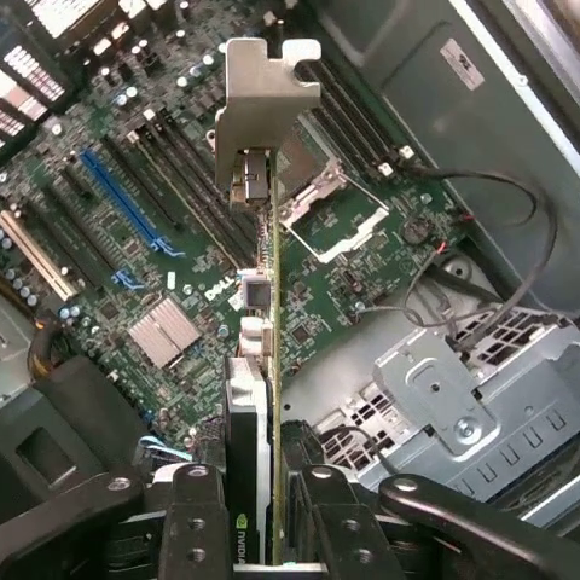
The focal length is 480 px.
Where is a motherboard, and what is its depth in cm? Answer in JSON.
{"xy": [110, 228], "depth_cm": 38.6}
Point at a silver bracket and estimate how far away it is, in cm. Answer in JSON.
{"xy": [430, 383], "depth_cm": 31.2}
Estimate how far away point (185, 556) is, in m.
0.074
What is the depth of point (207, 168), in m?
0.376
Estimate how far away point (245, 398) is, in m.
0.137
